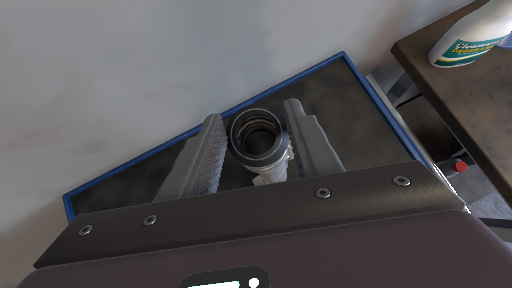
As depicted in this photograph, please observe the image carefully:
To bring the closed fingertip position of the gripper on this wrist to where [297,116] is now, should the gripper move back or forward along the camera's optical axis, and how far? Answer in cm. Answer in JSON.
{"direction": "back", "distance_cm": 4.1}

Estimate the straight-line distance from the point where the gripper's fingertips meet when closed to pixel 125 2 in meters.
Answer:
0.181

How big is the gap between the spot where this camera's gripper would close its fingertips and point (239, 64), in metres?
0.254

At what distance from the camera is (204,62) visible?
367 mm

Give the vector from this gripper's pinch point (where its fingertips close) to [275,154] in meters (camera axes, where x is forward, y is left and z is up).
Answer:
(-0.002, -0.016, -0.024)

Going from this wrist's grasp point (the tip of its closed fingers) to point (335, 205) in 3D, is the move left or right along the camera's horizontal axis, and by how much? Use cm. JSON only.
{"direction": "right", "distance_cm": 2.1}

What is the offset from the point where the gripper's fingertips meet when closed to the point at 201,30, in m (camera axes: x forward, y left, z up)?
(0.126, 0.067, 0.126)

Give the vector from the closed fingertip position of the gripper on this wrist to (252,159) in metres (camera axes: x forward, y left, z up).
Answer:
(-0.005, 0.001, -0.028)

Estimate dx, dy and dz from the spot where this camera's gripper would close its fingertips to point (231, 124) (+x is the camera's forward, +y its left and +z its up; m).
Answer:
(0.004, 0.017, -0.002)

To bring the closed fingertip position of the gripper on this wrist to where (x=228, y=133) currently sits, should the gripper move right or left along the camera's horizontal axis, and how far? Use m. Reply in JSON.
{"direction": "left", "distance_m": 0.020}

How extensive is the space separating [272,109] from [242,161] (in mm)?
45

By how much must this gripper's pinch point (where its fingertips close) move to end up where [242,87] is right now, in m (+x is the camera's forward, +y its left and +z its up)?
(0.295, 0.025, 0.092)

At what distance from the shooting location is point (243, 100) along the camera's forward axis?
53.0 cm

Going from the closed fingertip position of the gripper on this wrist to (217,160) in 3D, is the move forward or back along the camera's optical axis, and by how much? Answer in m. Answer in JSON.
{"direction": "back", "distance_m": 0.036}

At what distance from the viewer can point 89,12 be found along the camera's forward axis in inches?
9.16

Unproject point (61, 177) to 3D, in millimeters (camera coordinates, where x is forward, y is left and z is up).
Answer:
(474, 371, -64)

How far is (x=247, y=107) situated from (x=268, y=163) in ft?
0.149

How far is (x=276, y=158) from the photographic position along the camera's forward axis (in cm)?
18.5

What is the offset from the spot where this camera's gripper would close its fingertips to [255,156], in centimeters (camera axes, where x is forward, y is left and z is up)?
(-0.6, -0.1, -2.6)

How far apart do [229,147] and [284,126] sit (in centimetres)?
4.5
